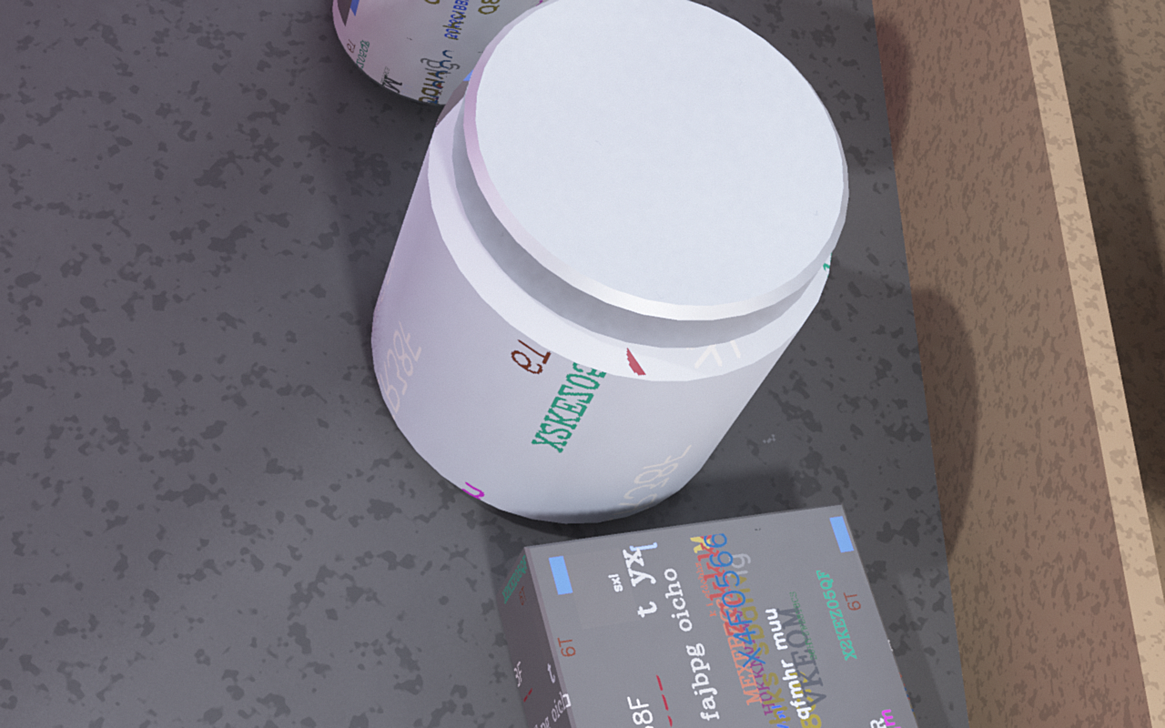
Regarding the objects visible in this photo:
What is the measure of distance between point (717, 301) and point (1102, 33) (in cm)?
25.1

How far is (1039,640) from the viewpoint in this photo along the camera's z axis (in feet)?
1.383

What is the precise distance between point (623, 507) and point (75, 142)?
0.158m

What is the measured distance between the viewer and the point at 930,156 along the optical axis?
0.505 meters

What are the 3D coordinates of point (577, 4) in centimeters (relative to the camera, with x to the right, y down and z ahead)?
(-0.1, -7.4, 40.1)

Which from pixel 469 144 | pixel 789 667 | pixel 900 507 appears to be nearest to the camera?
pixel 469 144

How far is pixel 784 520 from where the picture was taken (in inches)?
16.93

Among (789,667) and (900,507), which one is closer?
(789,667)

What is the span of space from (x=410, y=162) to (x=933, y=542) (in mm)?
160

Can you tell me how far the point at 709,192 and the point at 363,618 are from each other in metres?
0.122

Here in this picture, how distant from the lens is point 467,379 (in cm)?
40.6

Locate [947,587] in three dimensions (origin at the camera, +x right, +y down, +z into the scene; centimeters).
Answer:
(8.8, 5.4, 46.7)

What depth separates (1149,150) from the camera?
1.814 feet

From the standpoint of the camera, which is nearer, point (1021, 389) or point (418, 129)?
point (1021, 389)

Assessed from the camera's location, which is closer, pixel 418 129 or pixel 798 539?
pixel 798 539

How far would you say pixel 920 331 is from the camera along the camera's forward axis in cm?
50.0

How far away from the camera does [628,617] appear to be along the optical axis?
1.340 feet

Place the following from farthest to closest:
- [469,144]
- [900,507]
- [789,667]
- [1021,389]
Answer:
[900,507]
[1021,389]
[789,667]
[469,144]

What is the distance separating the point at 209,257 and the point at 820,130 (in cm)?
15.0

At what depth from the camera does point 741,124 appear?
397mm

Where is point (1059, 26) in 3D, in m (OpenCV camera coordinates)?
(0.140, -0.099, 0.568)

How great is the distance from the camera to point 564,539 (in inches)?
17.56

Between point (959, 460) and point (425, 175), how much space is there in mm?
156
